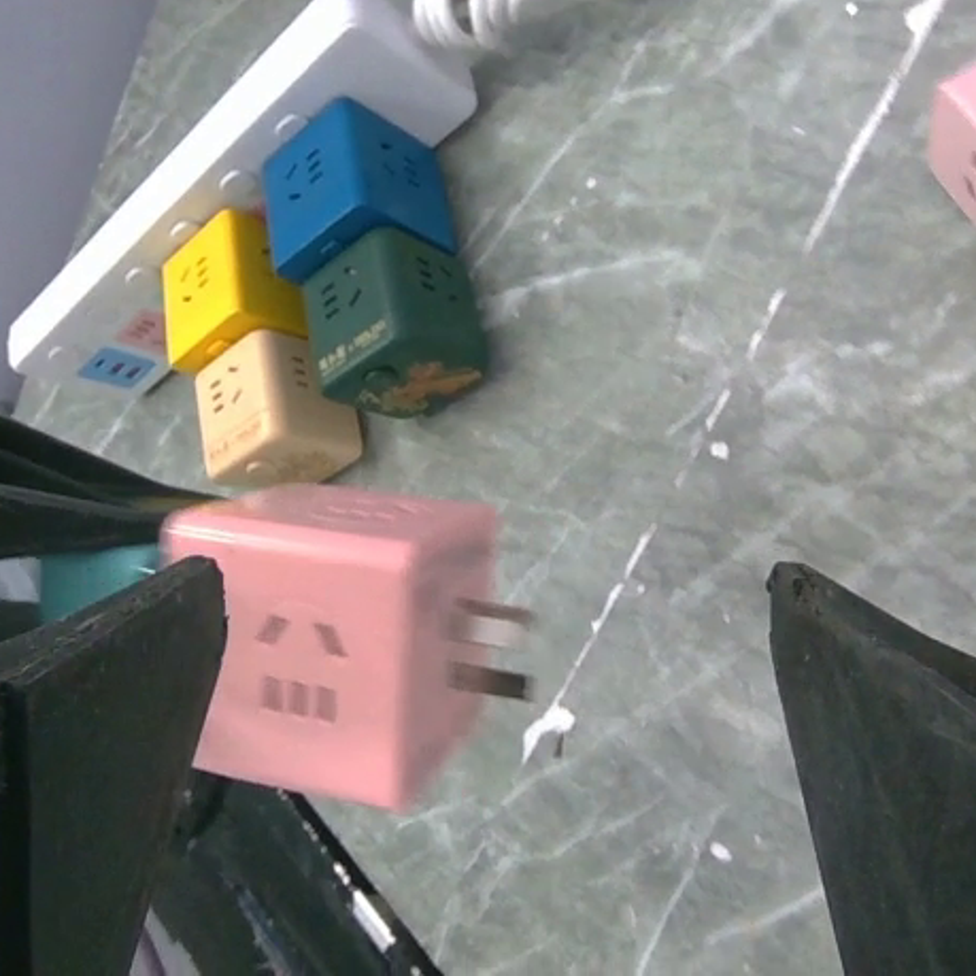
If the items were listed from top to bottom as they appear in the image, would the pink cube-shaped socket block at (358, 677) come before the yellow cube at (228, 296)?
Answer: no
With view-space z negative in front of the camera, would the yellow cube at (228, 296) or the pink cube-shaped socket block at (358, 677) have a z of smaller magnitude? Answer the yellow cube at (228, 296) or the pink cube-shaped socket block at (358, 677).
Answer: the pink cube-shaped socket block
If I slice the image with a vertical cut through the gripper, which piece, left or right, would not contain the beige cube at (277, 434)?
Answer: right
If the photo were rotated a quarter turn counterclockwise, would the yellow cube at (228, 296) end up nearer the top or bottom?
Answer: bottom
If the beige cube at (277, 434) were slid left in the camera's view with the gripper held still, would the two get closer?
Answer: no
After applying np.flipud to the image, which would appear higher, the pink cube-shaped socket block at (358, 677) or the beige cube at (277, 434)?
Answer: the pink cube-shaped socket block
